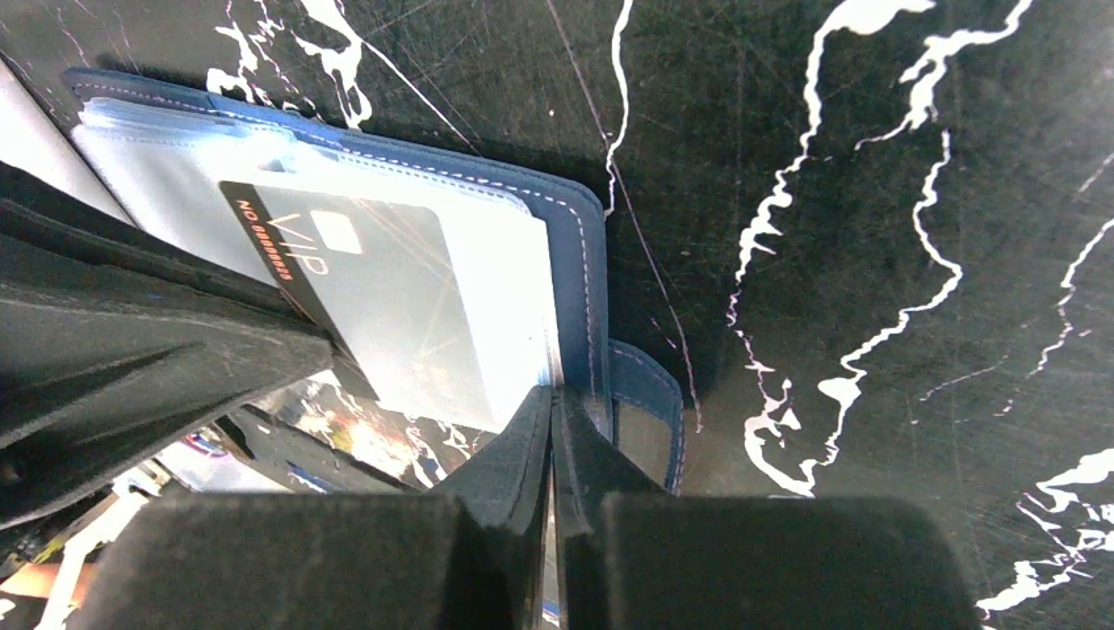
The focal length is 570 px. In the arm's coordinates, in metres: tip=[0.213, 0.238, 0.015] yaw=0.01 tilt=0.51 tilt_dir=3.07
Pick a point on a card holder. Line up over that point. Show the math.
Card holder: pixel (604, 366)
Where the gripper would land: (559, 381)
Gap right in the picture ≈ 0.015 m
Gap up in the picture ≈ 0.022 m
Picture right, in the arm's axes = (cos(yaw), sin(yaw)) = (cos(0.01), sin(0.01)) = (1.000, 0.010)
Picture up, in the arm's axes = (-sin(yaw), cos(yaw)) = (-0.010, 1.000)
Move = gap right · picture right + gap up · picture up = 0.015 · (1.000, 0.010) + 0.022 · (-0.010, 1.000) = (0.015, 0.022) m
Goal = tip + move = (0.213, 0.238) + (0.015, 0.022) = (0.228, 0.260) m
Distance to move = √(0.015² + 0.022²) = 0.027 m
Lined up already (within 0.02 m)? 0.027 ≥ 0.02, so no
